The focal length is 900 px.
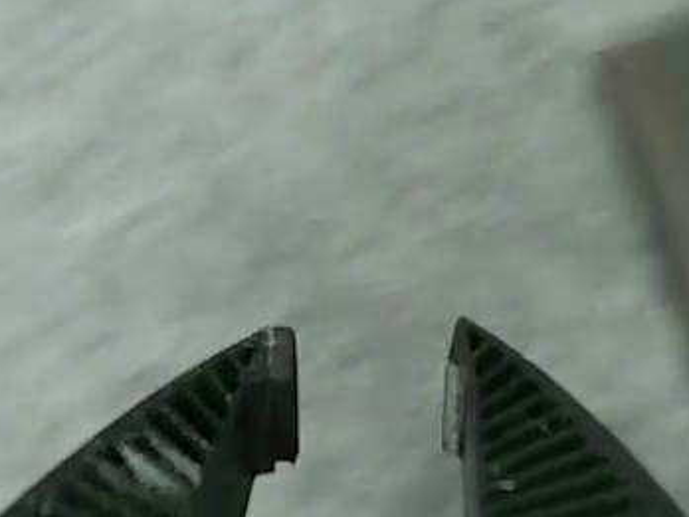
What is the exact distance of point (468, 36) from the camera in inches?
7.44

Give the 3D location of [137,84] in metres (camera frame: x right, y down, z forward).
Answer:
(-0.041, -0.034, 0.175)

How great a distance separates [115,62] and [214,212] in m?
0.036

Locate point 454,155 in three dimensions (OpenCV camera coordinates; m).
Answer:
(0.023, -0.021, 0.185)

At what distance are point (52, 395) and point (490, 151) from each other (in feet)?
0.321

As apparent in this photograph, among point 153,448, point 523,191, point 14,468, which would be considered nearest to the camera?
point 153,448

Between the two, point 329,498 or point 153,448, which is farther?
point 329,498

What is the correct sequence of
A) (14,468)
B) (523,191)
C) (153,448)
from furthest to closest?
(523,191)
(14,468)
(153,448)

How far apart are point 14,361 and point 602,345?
11.4 centimetres

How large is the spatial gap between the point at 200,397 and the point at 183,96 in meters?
0.082

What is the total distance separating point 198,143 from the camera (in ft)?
0.577

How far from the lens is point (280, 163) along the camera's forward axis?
0.584 ft

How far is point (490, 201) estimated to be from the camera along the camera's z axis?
18.5 centimetres

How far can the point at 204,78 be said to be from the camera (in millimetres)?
178

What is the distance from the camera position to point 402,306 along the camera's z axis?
0.179 m

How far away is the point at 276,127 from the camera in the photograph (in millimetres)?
179

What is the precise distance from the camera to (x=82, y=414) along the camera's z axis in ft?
0.544

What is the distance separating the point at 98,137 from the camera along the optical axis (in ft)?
0.566

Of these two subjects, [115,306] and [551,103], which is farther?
[551,103]

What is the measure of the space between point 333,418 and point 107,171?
2.53 inches

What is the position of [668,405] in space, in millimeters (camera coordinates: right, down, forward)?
(65, 29, 186)

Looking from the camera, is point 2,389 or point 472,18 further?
point 472,18

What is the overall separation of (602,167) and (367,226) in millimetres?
53
